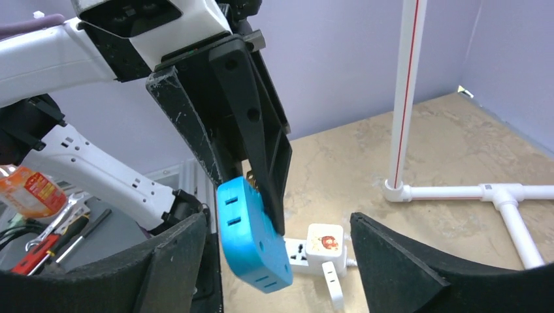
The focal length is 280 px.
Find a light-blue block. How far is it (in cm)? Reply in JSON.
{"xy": [253, 244], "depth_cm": 13.6}
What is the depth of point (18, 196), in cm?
63.4
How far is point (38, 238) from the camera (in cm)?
63.7
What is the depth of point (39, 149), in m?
0.351
